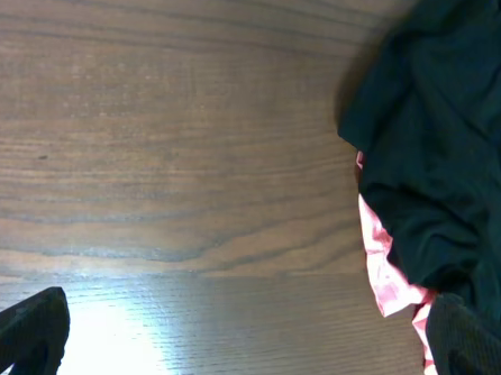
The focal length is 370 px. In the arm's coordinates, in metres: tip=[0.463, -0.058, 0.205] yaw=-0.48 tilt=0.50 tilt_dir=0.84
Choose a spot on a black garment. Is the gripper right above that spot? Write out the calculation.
Black garment: pixel (499, 131)
Spot straight below the gripper: (213, 240)
Gap right in the image ~ 0.244 m
Gap up in the image ~ 0.095 m
Image right, in the arm's axes = (cos(yaw), sin(yaw)) = (cos(-0.48), sin(-0.48)) = (0.887, -0.462)
Image up, in the arm's axes = (-sin(yaw), cos(yaw)) = (0.462, 0.887)
Move = gap right * image right + gap up * image up = 0.244 * (0.887, -0.462) + 0.095 * (0.462, 0.887) = (0.260, -0.028) m
Target = tip + move = (0.463, -0.058) + (0.260, -0.028) = (0.723, -0.086) m
Distance to move = sqrt(0.260**2 + (-0.028)**2) = 0.262 m
Lined up (within 0.02 m)? 0.262 >= 0.02, so no
